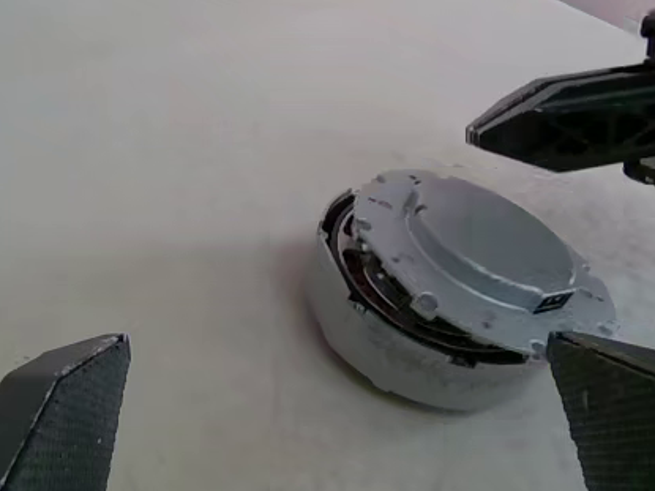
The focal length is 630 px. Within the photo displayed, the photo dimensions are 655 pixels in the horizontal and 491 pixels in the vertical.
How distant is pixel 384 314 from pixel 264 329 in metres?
0.04

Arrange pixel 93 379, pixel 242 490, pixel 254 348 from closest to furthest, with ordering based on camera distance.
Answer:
pixel 93 379, pixel 242 490, pixel 254 348

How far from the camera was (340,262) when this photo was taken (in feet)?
0.63

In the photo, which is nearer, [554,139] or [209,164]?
[554,139]

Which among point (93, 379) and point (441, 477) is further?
point (441, 477)

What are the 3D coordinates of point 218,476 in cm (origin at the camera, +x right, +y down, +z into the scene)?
(-2.8, 5.9, 15.3)

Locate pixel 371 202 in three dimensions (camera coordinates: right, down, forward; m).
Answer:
(0.014, -0.014, 0.211)

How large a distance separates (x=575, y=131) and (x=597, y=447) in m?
0.14

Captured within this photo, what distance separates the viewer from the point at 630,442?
3.17 inches

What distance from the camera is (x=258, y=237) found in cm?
22.7

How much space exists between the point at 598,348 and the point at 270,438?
100 mm

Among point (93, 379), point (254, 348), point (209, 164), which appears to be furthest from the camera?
point (209, 164)

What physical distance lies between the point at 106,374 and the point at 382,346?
106 millimetres

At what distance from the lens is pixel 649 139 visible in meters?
0.22

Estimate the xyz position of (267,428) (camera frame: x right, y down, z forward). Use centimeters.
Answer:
(-1.6, 5.1, 16.8)

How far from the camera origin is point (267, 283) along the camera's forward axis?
0.687 ft

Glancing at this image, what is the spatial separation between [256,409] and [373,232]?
0.07 m

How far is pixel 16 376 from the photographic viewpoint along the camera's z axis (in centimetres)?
7.2

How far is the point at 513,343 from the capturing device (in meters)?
0.18

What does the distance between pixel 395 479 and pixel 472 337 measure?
0.05 m

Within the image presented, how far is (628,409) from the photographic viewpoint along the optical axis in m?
0.08

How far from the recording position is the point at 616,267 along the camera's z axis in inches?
11.50

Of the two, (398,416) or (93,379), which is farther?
(398,416)
